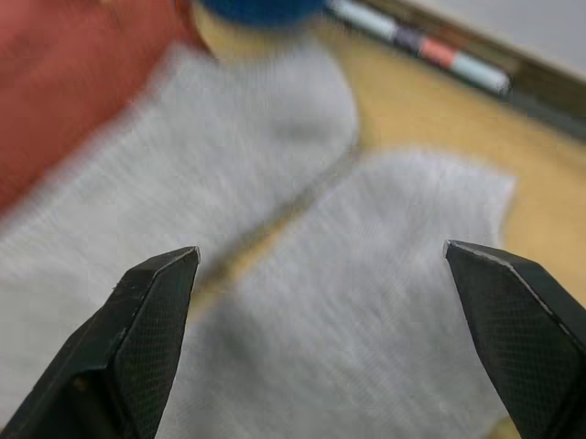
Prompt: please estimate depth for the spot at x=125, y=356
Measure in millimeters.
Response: 60

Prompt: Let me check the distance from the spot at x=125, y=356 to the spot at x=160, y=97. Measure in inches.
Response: 4.6

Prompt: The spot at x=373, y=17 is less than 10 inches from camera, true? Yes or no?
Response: Yes

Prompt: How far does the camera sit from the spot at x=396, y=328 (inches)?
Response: 4.1

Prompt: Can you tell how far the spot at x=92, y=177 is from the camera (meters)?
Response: 0.141

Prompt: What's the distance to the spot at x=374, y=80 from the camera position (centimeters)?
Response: 14.8

